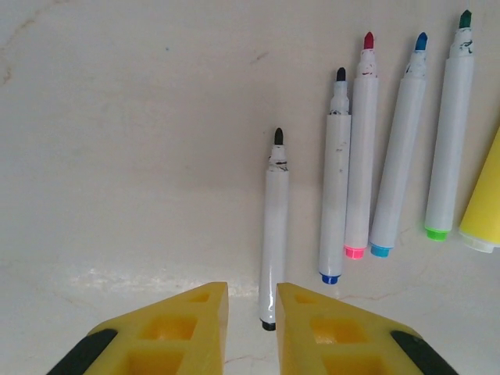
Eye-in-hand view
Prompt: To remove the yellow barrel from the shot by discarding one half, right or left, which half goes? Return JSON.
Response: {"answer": "right"}

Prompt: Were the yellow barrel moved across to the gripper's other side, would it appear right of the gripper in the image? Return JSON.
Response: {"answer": "no"}

